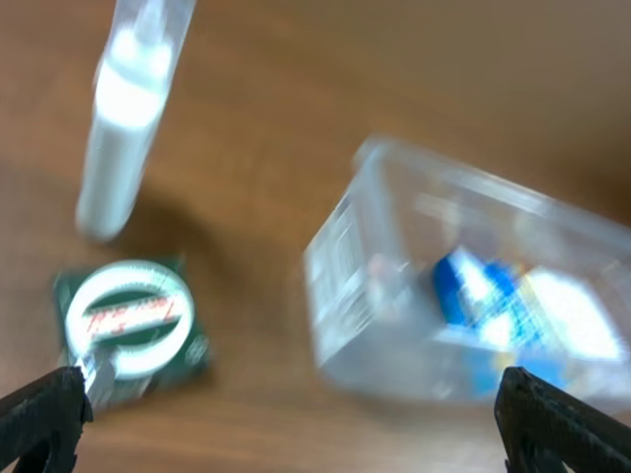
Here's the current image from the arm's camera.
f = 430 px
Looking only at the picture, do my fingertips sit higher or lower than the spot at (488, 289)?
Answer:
Lower.
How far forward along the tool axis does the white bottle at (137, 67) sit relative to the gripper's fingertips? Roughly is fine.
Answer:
Roughly 13 cm.
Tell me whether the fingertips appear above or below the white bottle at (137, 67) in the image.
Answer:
Below.
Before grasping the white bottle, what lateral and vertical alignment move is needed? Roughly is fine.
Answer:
7 cm left / 6 cm up.
